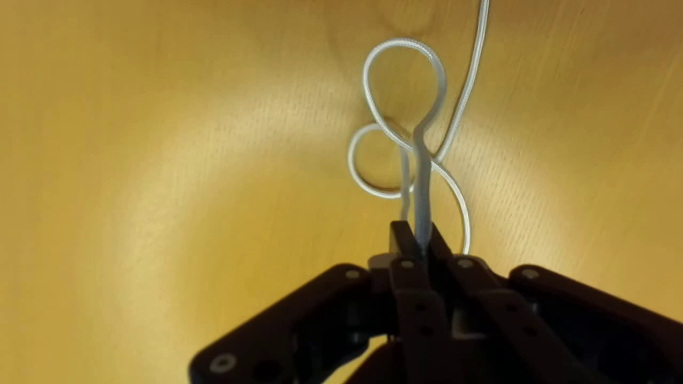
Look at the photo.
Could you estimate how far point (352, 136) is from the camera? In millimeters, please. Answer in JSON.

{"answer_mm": 377}

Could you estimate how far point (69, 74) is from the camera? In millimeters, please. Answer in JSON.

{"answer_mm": 390}

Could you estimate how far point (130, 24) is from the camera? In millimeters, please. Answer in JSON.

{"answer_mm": 367}

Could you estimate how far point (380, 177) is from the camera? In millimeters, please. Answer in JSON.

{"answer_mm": 388}

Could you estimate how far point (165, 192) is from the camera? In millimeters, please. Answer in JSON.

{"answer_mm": 420}

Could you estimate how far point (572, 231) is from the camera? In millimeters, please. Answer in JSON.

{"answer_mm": 384}

